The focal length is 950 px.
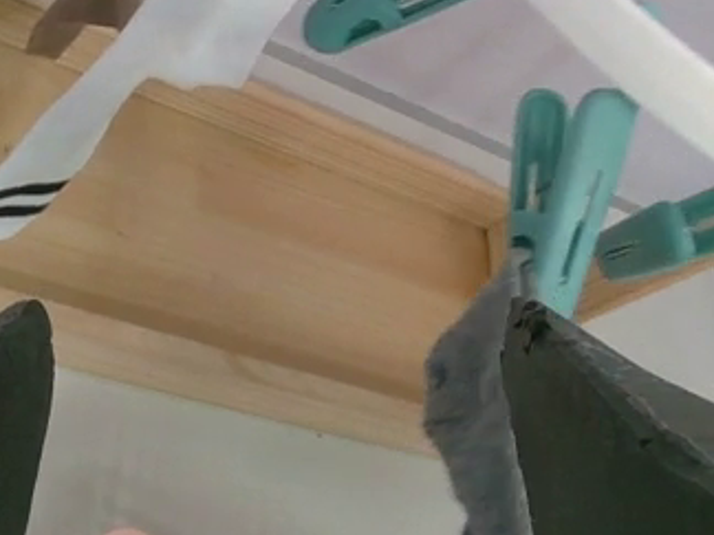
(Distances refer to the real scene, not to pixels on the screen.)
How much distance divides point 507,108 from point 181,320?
1.428ft

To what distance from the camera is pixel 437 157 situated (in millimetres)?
801

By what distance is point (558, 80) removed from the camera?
88.7 cm

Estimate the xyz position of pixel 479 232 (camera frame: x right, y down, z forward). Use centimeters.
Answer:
(10.6, -3.2, 84.5)

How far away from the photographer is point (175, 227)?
656mm

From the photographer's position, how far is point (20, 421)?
129 mm

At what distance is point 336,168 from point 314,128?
0.049 metres

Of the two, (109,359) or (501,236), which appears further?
(501,236)

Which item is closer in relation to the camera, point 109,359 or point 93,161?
point 109,359

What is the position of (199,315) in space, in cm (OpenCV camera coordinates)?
(-10.8, 3.2, 63.9)

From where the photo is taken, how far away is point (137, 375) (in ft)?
1.900

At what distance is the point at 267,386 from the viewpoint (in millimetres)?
596

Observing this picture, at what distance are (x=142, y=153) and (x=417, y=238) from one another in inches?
9.75

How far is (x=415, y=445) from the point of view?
68.9 cm

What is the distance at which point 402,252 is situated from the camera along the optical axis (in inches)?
30.69

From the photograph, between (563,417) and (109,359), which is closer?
(563,417)

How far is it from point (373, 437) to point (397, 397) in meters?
0.049
